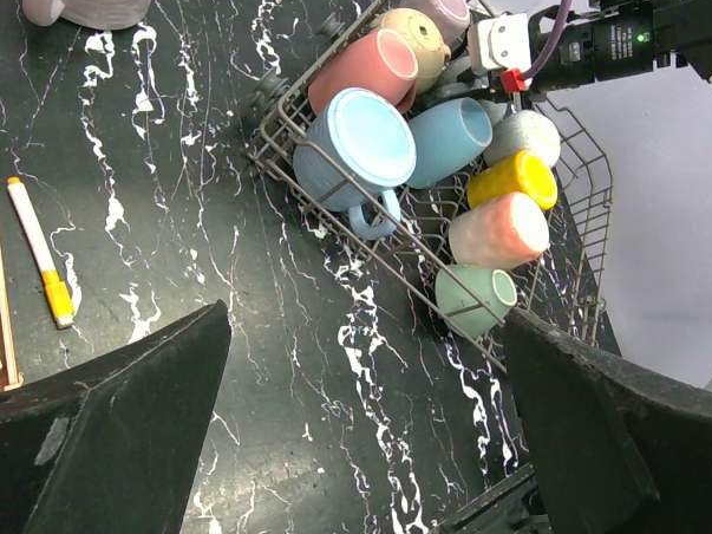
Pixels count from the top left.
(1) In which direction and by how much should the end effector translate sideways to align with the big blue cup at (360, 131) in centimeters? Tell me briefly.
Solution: 0.8 centimetres to the left, approximately.
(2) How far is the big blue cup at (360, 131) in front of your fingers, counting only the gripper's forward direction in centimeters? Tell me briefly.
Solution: 27.4 centimetres along the approach axis.
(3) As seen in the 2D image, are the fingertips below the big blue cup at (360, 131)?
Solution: Yes.
